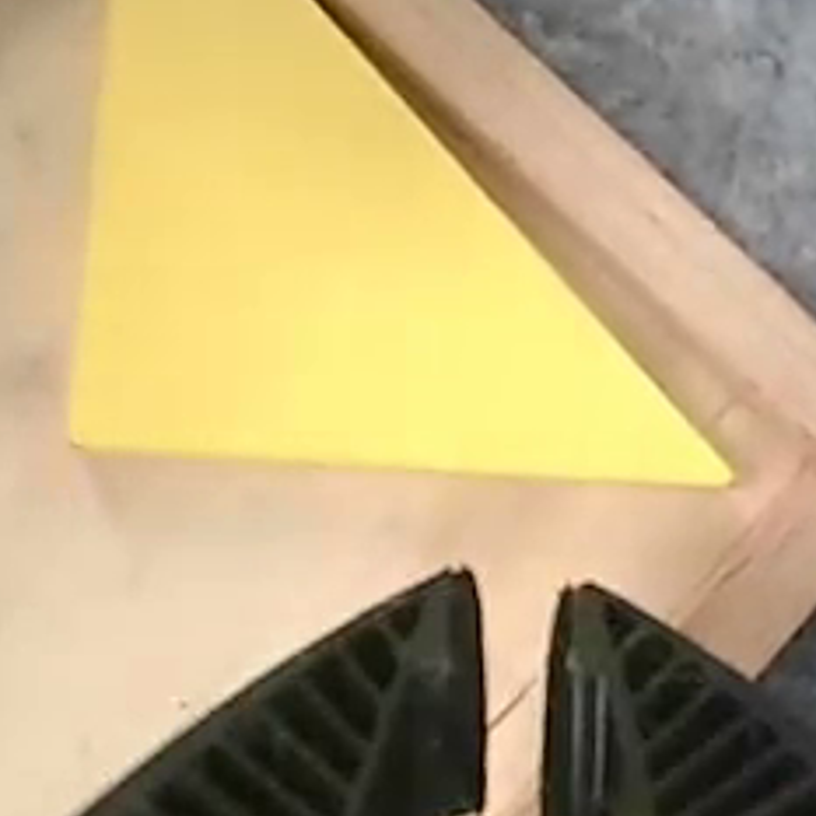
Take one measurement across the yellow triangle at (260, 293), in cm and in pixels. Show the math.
True size ≈ 4.8 cm
Endpoints: (88, 446), (437, 138)
Apparent size = √((437 - 88)² + (446 - 138)²) = 465 px
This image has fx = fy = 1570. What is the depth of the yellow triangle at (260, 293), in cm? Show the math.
Distance from the camera = focal length · true size / apparent size = 1570 · 4.8 / 465 = 16.2 cm
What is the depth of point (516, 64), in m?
0.172
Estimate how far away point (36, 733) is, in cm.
16.1
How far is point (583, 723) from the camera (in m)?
0.118
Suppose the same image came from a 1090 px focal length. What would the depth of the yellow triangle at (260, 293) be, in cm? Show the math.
Distance from the camera = focal length · true size / apparent size = 1090 · 4.8 / 465 = 11.3 cm
